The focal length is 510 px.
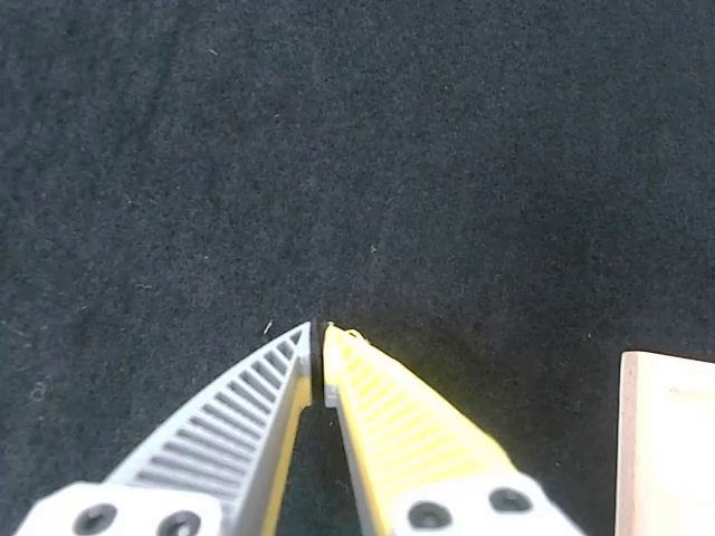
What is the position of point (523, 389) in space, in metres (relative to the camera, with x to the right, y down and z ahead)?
(0.056, 0.040, 0.160)

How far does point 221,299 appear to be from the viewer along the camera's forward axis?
0.155m

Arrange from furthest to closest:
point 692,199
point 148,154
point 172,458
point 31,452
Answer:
1. point 692,199
2. point 148,154
3. point 31,452
4. point 172,458

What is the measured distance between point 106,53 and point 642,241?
0.631ft

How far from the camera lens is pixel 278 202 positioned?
164 mm

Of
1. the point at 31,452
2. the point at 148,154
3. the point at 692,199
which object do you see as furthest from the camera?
the point at 692,199

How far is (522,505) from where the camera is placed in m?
0.075

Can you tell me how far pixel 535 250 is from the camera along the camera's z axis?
0.172 m

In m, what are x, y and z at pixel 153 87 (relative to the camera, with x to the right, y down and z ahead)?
(-0.063, -0.057, 0.168)

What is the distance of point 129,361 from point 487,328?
11.0 cm

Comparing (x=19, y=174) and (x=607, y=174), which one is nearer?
(x=19, y=174)

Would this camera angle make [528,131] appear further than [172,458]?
Yes

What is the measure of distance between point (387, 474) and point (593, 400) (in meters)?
0.105

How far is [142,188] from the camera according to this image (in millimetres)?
160

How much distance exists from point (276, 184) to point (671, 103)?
0.152 meters

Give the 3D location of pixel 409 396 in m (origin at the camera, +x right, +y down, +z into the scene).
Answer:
(0.013, 0.028, 0.104)

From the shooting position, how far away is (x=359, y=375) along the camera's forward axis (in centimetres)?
11.5

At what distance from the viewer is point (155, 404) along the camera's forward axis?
14.6cm

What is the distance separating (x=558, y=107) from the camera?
18.5cm

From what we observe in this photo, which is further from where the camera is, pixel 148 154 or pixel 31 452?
pixel 148 154

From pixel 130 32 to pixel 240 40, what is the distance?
36 millimetres

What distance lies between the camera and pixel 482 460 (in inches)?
3.40
